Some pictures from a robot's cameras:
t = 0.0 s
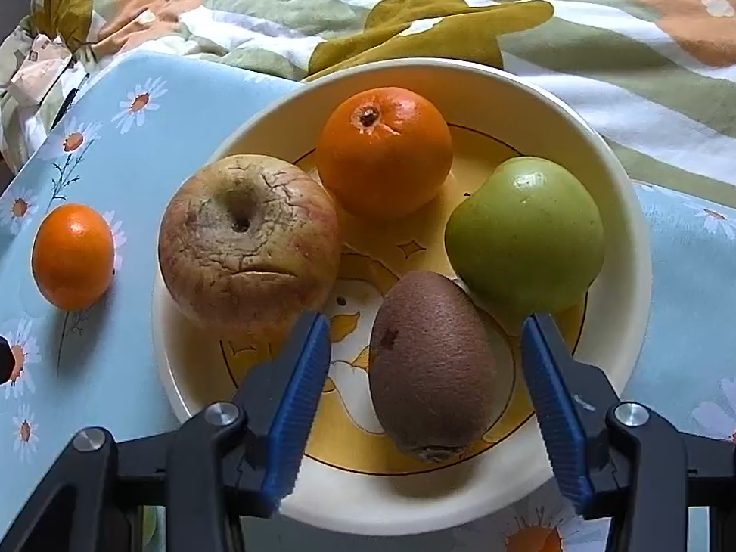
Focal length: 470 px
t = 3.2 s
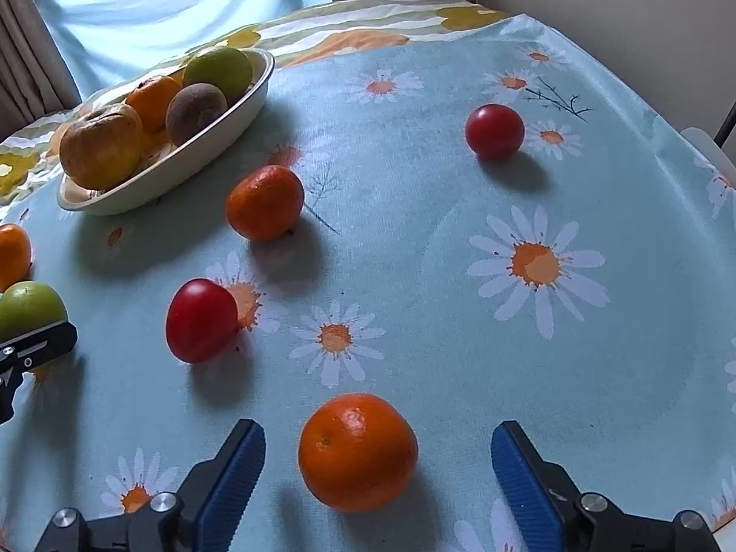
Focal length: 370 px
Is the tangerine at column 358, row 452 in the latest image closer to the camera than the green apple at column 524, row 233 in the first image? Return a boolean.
true
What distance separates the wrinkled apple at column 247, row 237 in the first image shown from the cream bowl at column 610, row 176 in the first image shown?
5.3 inches
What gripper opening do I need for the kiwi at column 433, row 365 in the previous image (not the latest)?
1.6 inches
